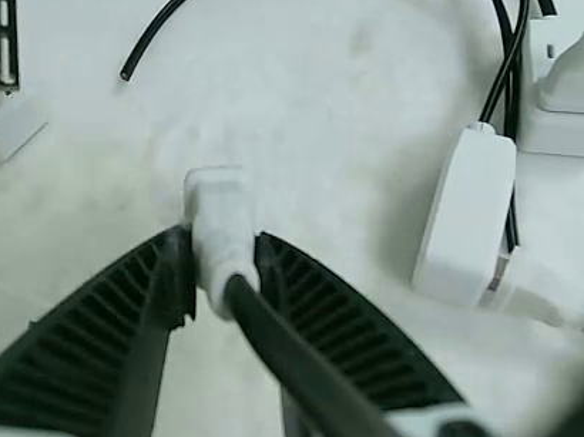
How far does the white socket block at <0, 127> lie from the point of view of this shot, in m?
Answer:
0.248 metres
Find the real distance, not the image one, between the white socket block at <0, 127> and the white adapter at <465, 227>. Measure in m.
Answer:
0.170 metres
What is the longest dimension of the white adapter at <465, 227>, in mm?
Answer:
57 millimetres
